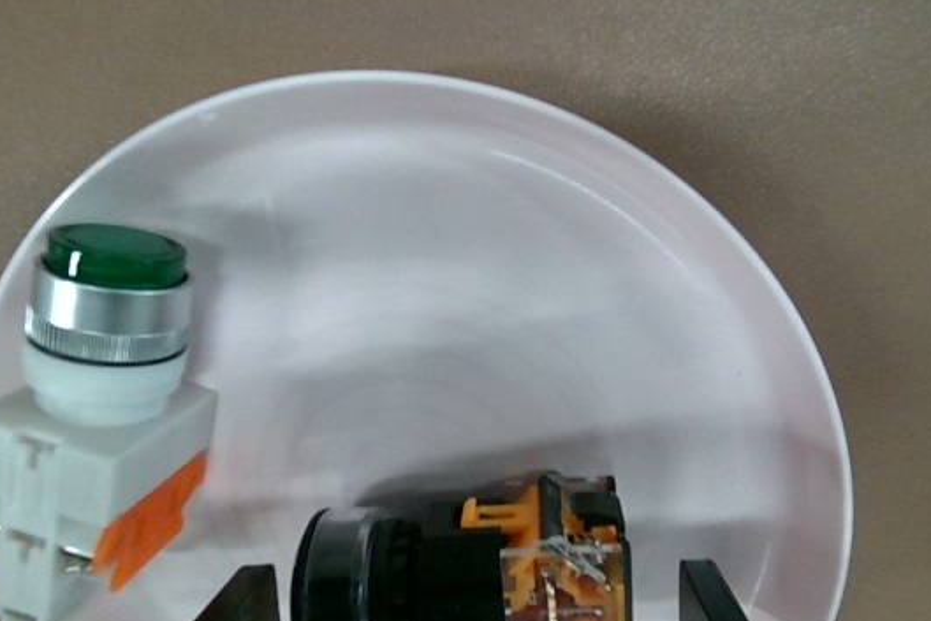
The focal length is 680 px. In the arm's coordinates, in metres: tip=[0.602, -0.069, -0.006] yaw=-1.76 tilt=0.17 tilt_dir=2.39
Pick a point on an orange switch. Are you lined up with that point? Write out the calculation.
Orange switch: pixel (469, 588)
Spot straight below the gripper: (478, 574)
Gap right in the picture ≈ 0.003 m
Gap up in the picture ≈ 0.016 m, after correcting for the viewing angle (in raw pixels, the point is below the landing spot)
Picture right, in the arm's axes = (cos(yaw), sin(yaw)) = (cos(-1.76), sin(-1.76)) = (-0.188, -0.982)
Picture up, in the arm's axes = (-sin(yaw), cos(yaw)) = (0.982, -0.188)
Move = gap right · picture right + gap up · picture up = 0.003 · (-0.188, -0.982) + 0.016 · (0.982, -0.188) = (0.015, -0.006) m
Goal = tip + move = (0.602, -0.069) + (0.015, -0.006) = (0.617, -0.075) m
Length of the move = √(0.015² + (-0.006)²) = 0.016 m
Lined up (within 0.02 m)? 0.016 < 0.02, so yes
